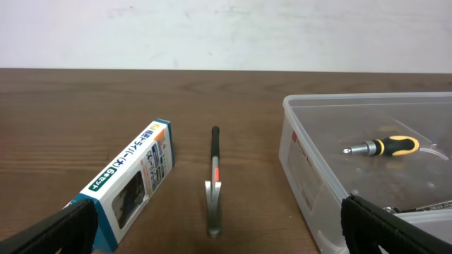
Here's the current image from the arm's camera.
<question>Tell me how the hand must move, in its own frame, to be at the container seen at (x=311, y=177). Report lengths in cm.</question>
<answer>The gripper should go 9 cm to the right, 8 cm down and 12 cm forward.</answer>
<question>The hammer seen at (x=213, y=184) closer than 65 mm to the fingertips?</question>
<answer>no</answer>
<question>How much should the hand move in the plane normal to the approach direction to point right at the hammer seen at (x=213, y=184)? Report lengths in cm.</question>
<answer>To line the gripper up with the hammer seen at (x=213, y=184) in its own frame, it should move 1 cm to the left and 8 cm down.</answer>
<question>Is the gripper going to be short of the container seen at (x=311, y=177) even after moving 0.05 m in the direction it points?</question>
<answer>yes</answer>
